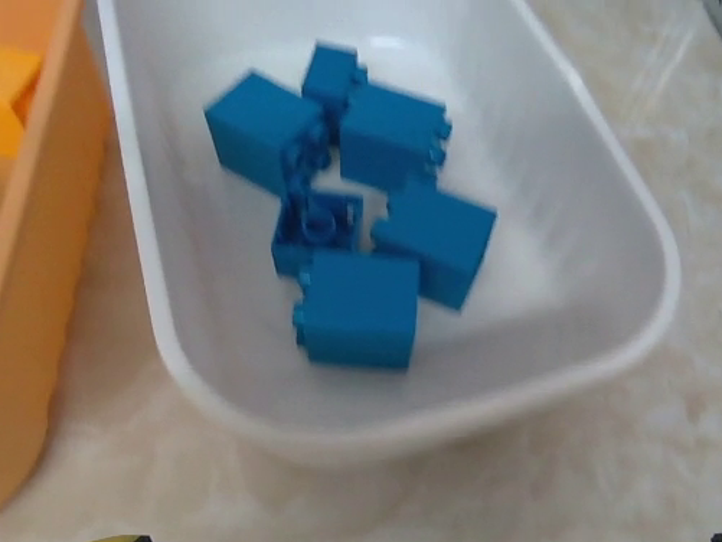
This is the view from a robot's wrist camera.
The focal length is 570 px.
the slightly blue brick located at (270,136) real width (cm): 5
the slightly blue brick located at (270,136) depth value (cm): 23
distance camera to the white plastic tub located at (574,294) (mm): 232
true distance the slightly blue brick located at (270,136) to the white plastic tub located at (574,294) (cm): 14
